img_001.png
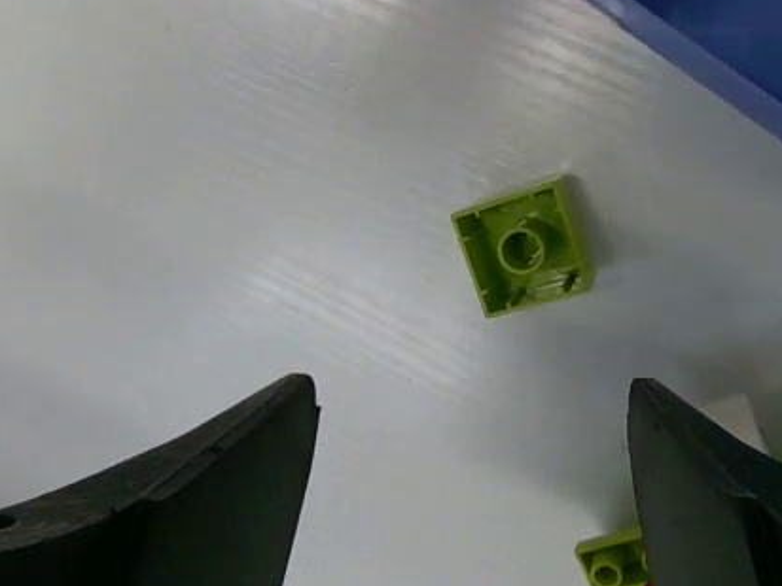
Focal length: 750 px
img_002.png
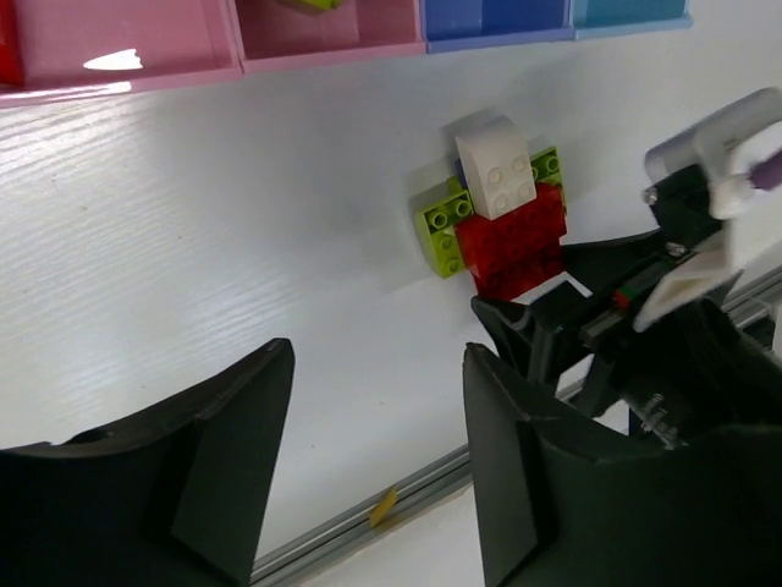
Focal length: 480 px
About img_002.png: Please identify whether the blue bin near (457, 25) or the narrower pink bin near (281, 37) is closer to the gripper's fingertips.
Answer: narrower pink bin
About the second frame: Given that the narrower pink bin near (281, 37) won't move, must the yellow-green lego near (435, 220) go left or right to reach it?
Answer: left
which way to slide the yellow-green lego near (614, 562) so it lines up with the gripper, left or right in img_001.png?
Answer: left
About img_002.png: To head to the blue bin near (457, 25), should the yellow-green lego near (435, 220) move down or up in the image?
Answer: up
